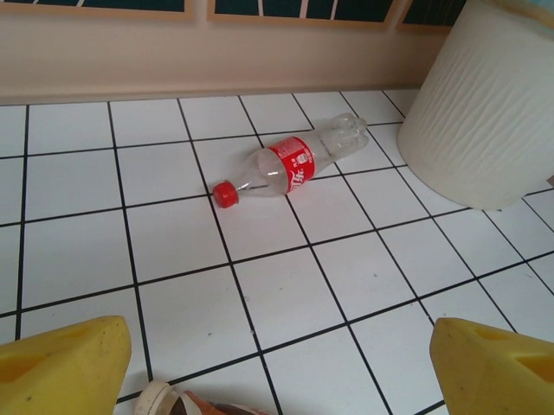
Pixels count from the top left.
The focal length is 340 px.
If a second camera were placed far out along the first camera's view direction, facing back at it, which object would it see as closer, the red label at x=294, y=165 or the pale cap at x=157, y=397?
the red label

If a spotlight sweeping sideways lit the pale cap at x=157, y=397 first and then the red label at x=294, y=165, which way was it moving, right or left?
right

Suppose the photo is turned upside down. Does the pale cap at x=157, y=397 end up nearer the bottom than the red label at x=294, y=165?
no

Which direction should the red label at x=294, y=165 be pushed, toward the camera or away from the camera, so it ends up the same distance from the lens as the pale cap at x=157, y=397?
toward the camera

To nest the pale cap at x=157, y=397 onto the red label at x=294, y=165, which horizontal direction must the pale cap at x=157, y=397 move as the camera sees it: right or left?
right

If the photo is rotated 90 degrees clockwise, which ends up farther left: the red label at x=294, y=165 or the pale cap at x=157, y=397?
the pale cap

